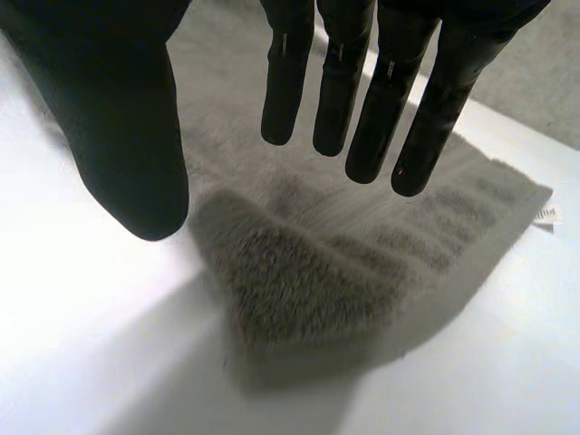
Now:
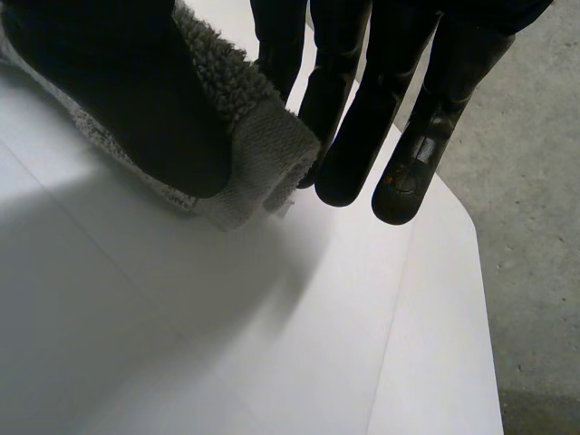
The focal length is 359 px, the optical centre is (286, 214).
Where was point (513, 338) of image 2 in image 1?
out of view
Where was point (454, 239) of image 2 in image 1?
out of view
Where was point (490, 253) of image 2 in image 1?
out of view
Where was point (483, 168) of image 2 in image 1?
out of view
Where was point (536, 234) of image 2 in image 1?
out of view
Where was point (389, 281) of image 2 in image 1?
out of view
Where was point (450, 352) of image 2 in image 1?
out of view
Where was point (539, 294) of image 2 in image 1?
out of view
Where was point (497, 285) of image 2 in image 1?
out of view
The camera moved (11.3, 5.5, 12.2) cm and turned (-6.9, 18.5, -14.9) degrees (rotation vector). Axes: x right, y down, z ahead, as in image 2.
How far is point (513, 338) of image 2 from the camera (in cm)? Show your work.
In image 1: out of view, so can't triangulate
Estimated depth ≈ 66.0 cm
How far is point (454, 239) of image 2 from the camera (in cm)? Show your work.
In image 1: out of view, so can't triangulate
Estimated depth ≈ 44.5 cm
